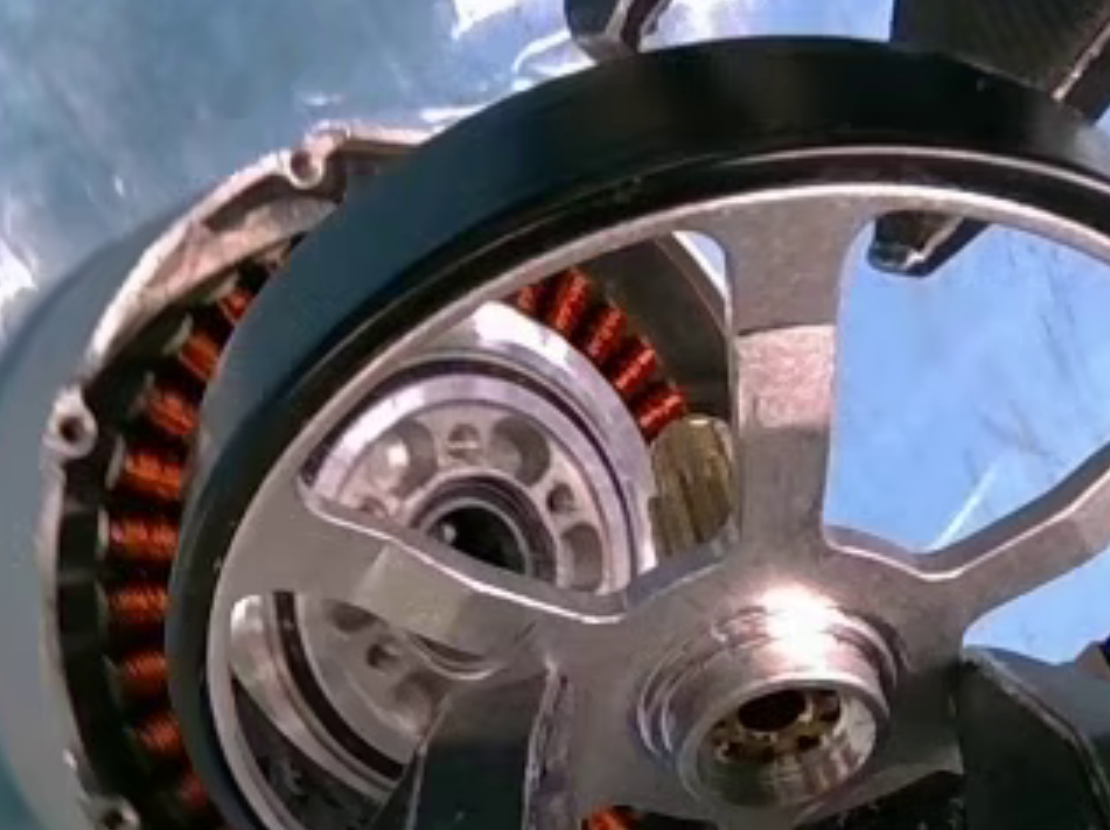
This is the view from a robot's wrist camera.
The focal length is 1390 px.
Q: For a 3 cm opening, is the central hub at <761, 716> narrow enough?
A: yes
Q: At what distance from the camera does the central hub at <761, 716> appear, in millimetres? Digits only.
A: 103
